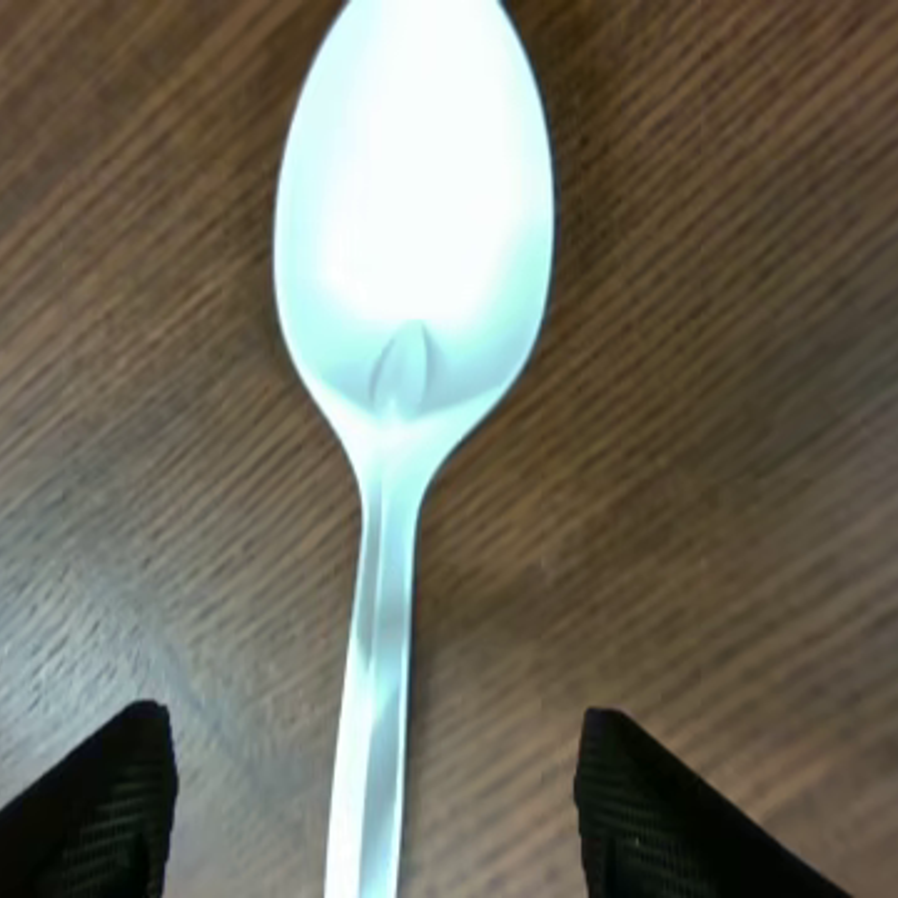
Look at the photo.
For the gripper to line up with the broad white spoon, what vertical move in the gripper's frame is needed (centimetres)? Use signs: + is down. -6.1
To get my fingers lined up with the broad white spoon, which way and how far do I move sideways (centimetres)? Count right as positive. 0.6
Along the direction of approach, how far does the broad white spoon lie ahead of the tips (centimetres)? 4.0
